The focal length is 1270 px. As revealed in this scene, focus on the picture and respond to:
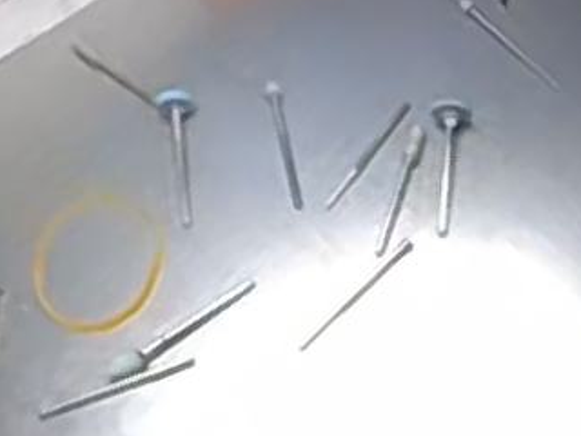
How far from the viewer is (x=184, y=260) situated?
37.0cm

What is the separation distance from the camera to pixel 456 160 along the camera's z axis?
372 mm

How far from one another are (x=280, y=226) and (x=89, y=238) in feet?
0.184

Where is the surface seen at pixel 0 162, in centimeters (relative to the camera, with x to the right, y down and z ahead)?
(-8.7, -1.7, 39.0)

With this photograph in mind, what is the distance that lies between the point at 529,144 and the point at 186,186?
0.103m

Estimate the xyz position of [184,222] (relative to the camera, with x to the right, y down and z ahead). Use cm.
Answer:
(-3.1, 0.1, 37.6)

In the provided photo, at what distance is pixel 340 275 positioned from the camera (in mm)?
362

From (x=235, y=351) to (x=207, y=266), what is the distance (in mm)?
28

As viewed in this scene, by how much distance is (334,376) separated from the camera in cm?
34.4

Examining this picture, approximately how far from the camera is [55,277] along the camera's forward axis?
0.372m

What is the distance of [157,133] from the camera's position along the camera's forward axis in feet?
1.285

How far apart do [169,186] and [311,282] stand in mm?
54

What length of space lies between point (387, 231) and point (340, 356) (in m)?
0.041

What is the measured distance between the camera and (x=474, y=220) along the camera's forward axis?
360mm

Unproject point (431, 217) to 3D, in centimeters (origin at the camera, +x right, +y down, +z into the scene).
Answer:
(4.1, 0.0, 36.5)

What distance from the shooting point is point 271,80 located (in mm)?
395

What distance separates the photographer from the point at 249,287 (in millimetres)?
364

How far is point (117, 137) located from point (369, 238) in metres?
0.086
